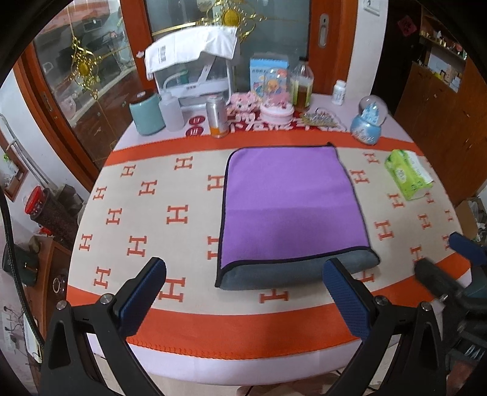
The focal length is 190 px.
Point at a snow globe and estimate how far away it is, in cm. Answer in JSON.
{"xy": [368, 123], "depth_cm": 42.2}
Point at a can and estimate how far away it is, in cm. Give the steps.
Location: (217, 115)
Opposite edges: (207, 117), (227, 114)
Size in pixels = sqrt((227 - 207)^2 + (117 - 114)^2) = 20 px
Physical size ≈ 5.1 cm
Depth = focal length * physical size / size in pixels = 190 * 5.1 / 20 = 48.4 cm
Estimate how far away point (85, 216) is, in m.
0.379
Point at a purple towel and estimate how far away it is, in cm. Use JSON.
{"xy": [289, 204], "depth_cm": 36.3}
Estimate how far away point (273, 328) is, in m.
0.248
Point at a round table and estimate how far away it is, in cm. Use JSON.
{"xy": [136, 213], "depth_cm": 37.5}
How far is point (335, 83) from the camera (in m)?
0.618
